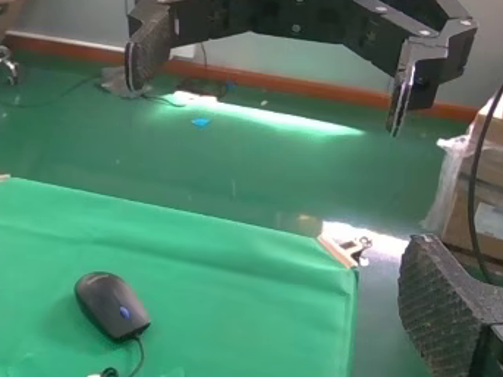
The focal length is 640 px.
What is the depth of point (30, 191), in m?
0.98
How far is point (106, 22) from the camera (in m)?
2.34
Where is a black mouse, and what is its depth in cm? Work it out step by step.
Location: (112, 305)
Edges: (90, 319), (132, 291)
Size in the image = sqrt((132 - 90)^2 + (319 - 291)^2) = 50 px
Real size: about 6.2 cm
Depth = focal length * real size / size in the image = 640 * 6.2 / 50 = 79.4 cm
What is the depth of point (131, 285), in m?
0.80
